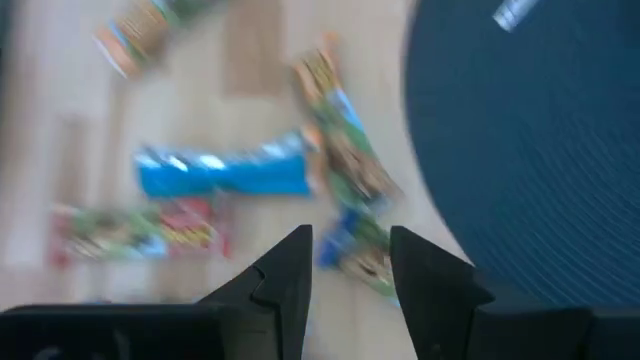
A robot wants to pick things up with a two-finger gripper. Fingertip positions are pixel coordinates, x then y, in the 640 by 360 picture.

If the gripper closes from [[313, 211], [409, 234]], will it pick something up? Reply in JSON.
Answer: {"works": true}

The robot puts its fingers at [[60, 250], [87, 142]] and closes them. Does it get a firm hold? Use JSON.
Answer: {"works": false, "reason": "finger_hits_object"}

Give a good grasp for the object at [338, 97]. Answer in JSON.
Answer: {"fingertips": [[207, 271], [223, 144]]}

